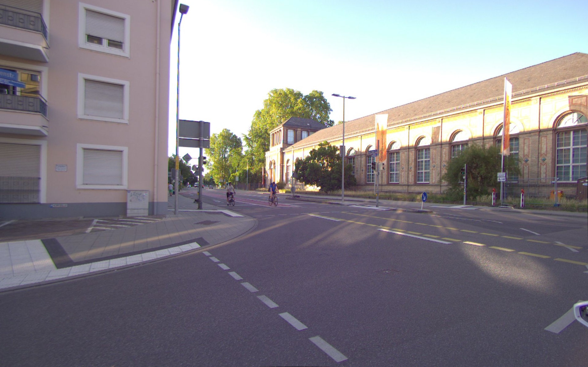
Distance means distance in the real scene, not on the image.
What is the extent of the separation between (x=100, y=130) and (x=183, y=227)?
5889mm

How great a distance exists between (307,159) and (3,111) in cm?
4258

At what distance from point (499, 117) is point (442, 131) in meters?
6.32

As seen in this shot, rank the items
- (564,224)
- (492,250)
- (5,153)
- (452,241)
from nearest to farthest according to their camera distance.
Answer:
(492,250) → (452,241) → (5,153) → (564,224)

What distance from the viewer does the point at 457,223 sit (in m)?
11.7

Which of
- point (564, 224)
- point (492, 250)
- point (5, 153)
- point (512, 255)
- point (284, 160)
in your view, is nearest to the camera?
point (512, 255)

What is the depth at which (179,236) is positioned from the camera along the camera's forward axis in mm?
8664

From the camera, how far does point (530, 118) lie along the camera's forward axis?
2741 centimetres

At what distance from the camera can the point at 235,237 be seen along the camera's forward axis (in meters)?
9.03

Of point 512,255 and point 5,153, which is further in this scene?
point 5,153

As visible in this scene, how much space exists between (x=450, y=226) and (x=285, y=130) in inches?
2690

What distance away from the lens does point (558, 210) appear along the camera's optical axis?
63.5ft

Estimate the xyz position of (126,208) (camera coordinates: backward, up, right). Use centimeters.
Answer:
(-1243, -89, -701)

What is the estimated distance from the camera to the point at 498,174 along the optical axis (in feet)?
79.2

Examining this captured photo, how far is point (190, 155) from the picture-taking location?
17.9 meters

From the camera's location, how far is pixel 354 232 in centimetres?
963

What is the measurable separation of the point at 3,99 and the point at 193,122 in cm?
887

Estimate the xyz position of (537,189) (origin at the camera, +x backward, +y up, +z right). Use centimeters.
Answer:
(-2694, -29, 2153)

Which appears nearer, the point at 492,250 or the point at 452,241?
the point at 492,250

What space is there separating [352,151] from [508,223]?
129 ft

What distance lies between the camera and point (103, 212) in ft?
40.3

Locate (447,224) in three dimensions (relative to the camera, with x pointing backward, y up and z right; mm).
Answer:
(-11648, -1422, 5853)
